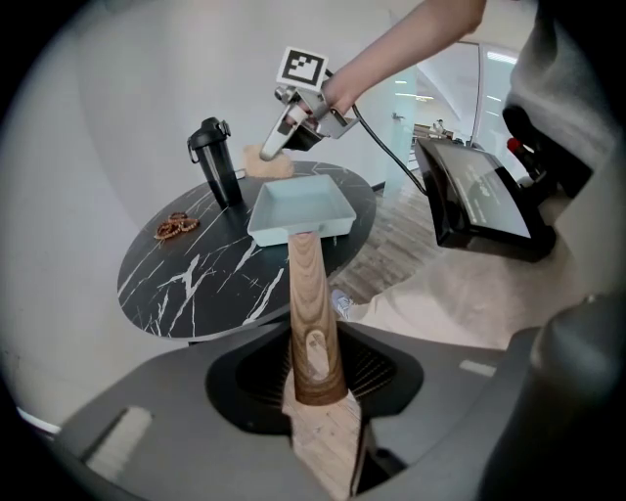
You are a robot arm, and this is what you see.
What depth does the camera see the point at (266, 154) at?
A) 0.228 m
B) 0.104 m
A
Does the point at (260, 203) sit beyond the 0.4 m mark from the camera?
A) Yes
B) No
B
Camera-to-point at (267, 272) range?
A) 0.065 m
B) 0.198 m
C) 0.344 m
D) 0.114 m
B
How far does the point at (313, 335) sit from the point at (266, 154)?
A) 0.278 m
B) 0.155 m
A
